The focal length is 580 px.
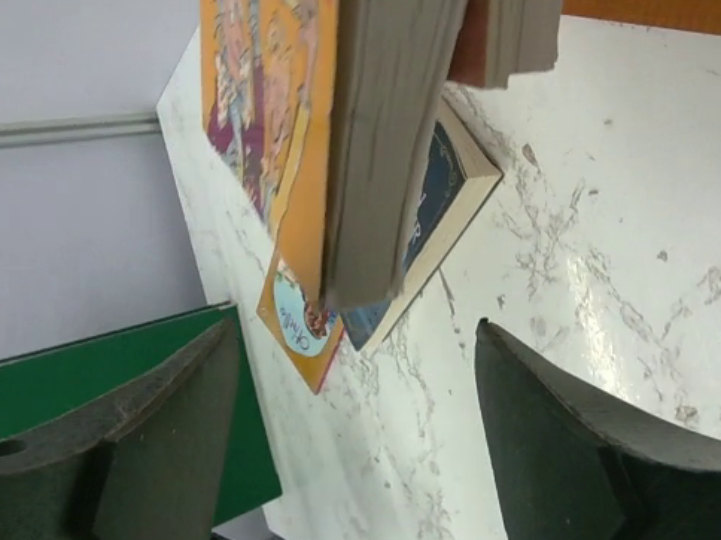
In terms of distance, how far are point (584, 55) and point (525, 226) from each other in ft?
0.342

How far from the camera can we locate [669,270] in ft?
0.936

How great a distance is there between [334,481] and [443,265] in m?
0.361

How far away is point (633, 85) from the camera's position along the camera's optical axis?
0.913 ft

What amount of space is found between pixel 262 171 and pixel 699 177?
211mm

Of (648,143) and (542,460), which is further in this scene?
(648,143)

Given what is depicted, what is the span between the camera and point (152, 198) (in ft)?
3.165

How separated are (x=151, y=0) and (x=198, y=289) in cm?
47.4

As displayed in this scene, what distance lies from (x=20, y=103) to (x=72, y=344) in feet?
1.174

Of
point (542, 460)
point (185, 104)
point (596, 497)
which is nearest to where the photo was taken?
point (596, 497)

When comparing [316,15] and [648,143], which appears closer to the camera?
[316,15]

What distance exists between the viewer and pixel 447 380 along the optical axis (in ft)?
1.491

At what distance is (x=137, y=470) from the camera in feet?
0.275

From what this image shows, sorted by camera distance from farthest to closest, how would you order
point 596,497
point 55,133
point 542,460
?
point 55,133 > point 542,460 > point 596,497

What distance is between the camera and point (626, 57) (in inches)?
10.97

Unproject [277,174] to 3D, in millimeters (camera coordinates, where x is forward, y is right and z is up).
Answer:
(142, -20, 23)

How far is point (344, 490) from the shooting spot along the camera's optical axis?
0.659m

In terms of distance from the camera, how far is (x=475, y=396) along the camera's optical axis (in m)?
0.431

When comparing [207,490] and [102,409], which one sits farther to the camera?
[207,490]

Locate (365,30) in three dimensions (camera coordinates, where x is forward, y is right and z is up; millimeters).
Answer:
(101, 1, 42)

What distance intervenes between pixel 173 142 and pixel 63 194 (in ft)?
0.620

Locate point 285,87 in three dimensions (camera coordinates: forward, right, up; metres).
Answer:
(0.129, -0.017, 0.041)

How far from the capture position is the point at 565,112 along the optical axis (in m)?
0.314
